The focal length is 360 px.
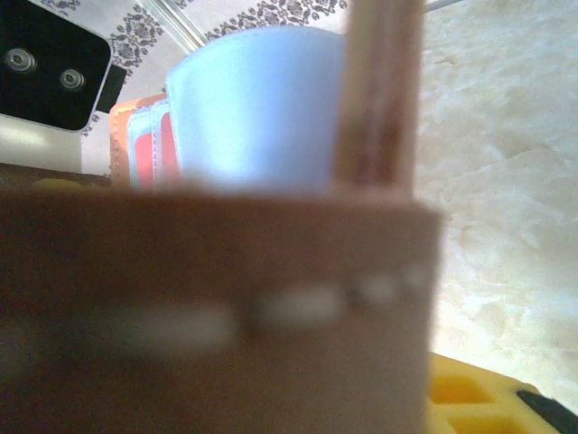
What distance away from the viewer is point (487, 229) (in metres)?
0.293

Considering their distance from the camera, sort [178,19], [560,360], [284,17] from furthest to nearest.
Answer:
[178,19] → [284,17] → [560,360]

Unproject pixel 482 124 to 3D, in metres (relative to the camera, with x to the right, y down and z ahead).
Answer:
(0.191, -0.095, 0.348)

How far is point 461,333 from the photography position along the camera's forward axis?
265mm

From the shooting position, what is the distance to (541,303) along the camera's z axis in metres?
0.244

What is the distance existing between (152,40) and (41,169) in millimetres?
717

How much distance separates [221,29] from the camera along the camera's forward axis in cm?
74.6

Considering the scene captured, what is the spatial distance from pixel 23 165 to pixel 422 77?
1.409 ft

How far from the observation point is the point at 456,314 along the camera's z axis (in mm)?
274

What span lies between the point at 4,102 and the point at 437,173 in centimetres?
33.6

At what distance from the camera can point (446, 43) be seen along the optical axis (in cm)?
44.1

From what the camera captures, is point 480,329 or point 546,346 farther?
point 480,329

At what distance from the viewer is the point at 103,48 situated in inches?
5.79

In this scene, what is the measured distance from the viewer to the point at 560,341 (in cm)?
22.7

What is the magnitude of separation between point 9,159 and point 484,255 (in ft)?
1.013

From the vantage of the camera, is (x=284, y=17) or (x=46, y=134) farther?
(x=284, y=17)

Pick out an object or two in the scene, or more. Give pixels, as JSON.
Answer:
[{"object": "red credit card", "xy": [144, 149]}]

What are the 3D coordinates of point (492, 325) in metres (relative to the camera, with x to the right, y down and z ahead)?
(0.147, 0.076, 0.255)
